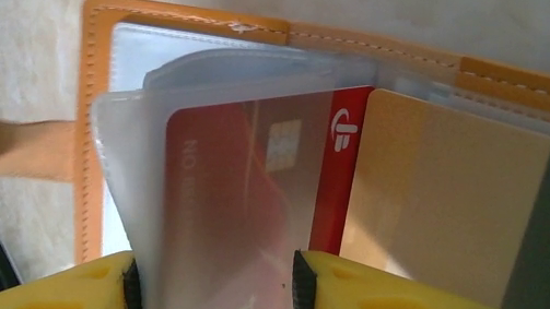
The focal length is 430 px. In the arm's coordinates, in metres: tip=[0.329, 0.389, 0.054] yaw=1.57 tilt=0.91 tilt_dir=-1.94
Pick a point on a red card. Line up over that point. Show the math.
Red card: at (241, 171)
Going straight down, the gripper lands at: (221, 271)
Error right in the image ≈ 0.007 m
Error up in the image ≈ 0.024 m
Image right, in the arm's axes = (cos(yaw), sin(yaw)) = (cos(1.57), sin(1.57)) = (0.001, 1.000)
Image up, in the arm's axes = (-sin(yaw), cos(yaw)) = (-1.000, 0.001)
Move = error right * image right + error up * image up = 0.007 * (0.001, 1.000) + 0.024 * (-1.000, 0.001) = (-0.024, 0.007) m
Goal = tip + move = (0.329, 0.389) + (-0.024, 0.007) = (0.305, 0.396) m
Distance to move = sqrt((-0.024)^2 + 0.007^2) = 0.025 m
Lined up already (within 0.02 m)? 0.025 >= 0.02, so no
